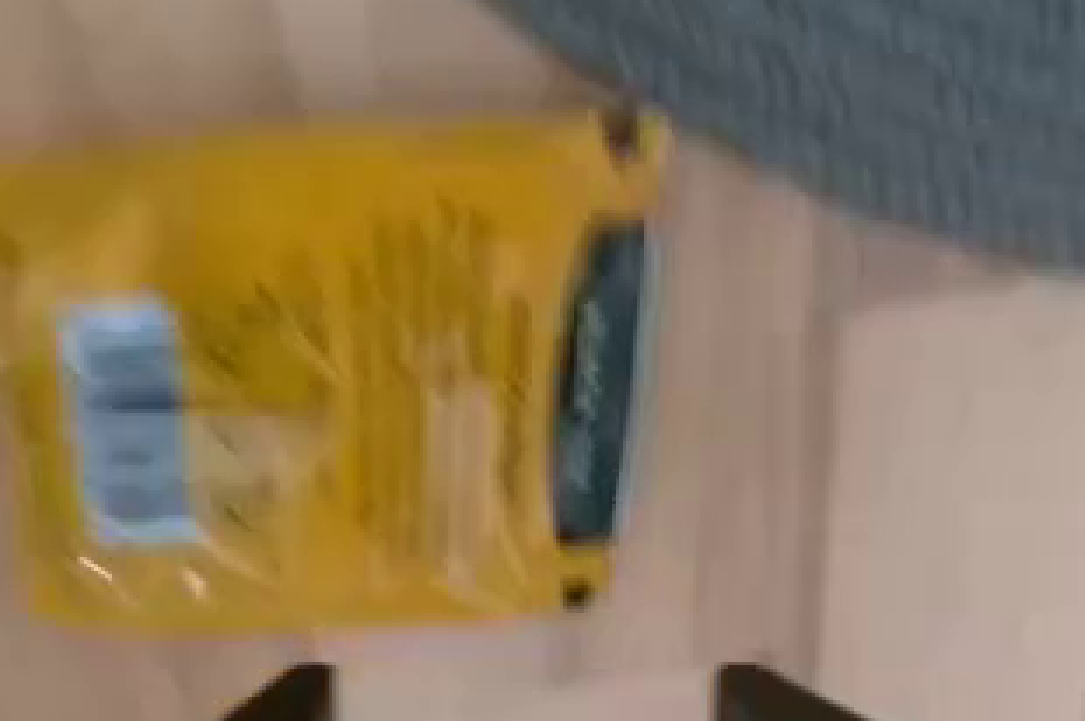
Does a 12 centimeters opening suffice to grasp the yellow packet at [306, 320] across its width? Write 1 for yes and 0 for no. 1
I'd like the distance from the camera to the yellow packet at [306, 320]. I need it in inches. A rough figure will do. 5 inches
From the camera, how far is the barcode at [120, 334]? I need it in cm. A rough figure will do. 12 centimeters
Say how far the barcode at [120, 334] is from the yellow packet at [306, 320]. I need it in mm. 20 millimeters
